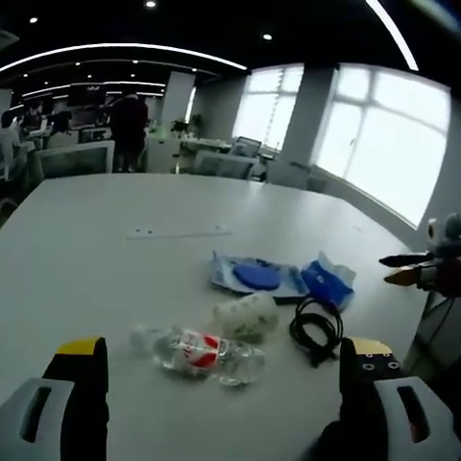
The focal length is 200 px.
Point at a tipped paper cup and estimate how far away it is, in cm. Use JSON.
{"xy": [247, 318], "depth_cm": 28.7}
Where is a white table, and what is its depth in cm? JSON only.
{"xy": [80, 239], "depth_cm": 41.3}
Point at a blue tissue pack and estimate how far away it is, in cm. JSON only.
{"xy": [327, 281], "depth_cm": 44.3}
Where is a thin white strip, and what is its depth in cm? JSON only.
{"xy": [176, 232], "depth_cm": 52.7}
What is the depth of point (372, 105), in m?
1.707
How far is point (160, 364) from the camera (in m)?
0.241
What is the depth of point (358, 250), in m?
0.677
